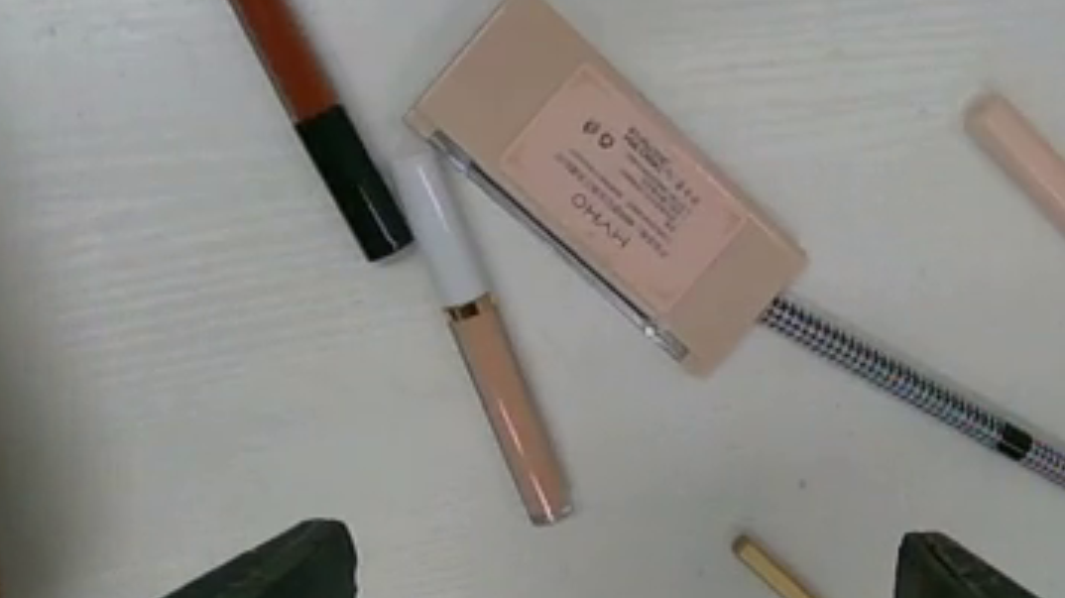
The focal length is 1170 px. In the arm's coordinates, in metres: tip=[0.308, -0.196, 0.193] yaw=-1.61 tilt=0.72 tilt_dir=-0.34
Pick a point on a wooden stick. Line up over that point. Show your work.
Wooden stick: pixel (748, 548)
Going straight down, the gripper lands at: (480, 362)
Gap right in the image: about 0.076 m
Gap up in the image: about -0.057 m
Image right, in the arm's axes = (cos(yaw), sin(yaw)) = (cos(-1.61), sin(-1.61)) = (-0.039, -0.999)
Image up, in the arm's axes = (-sin(yaw), cos(yaw)) = (0.999, -0.039)
Move = gap right * image right + gap up * image up = 0.076 * (-0.039, -0.999) + (-0.057) * (0.999, -0.039) = (-0.060, -0.074) m
Goal = tip + move = (0.308, -0.196) + (-0.060, -0.074) = (0.248, -0.270) m
Distance to move = sqrt((-0.060)^2 + (-0.074)^2) = 0.095 m
Lined up before the move (within 0.02 m)? 0.095 >= 0.02, so no
